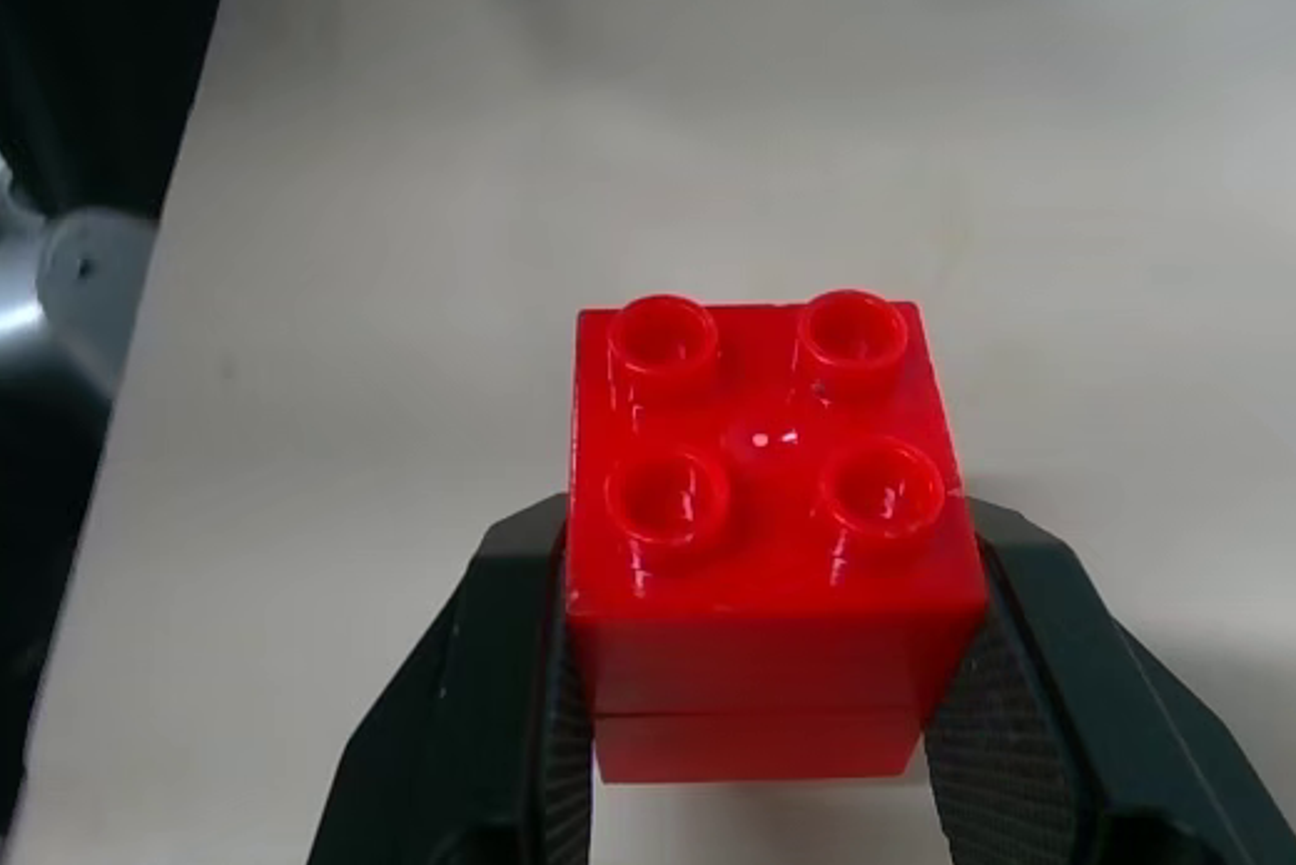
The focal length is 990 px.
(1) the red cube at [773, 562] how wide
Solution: 30 mm
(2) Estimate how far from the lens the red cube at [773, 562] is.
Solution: 73 mm
